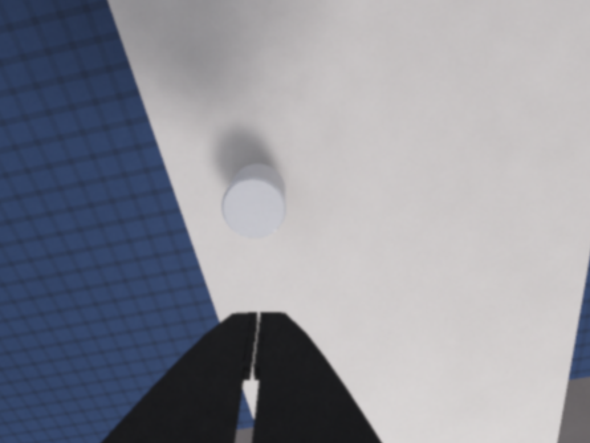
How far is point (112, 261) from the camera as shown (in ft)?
0.638

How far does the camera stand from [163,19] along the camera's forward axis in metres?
0.150

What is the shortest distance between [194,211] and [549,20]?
0.203m

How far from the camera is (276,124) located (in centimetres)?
16.8

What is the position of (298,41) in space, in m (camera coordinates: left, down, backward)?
(-0.002, -0.087, -0.155)

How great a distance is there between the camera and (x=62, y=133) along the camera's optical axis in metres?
0.166

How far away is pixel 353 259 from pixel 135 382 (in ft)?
0.605

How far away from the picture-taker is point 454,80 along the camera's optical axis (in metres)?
0.164

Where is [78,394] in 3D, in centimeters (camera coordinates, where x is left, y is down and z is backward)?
(16.3, 13.1, -23.3)

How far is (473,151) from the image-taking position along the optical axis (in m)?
0.177

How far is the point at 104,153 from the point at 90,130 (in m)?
0.013

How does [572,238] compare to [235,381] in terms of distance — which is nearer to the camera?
[235,381]

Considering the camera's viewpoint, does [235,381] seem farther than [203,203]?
No

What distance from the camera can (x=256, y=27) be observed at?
15.2 cm

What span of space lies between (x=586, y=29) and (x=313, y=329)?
0.218m

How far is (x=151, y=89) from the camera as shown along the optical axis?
0.525ft

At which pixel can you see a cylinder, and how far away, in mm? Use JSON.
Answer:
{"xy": [255, 202], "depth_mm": 148}

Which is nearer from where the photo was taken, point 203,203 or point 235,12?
point 235,12
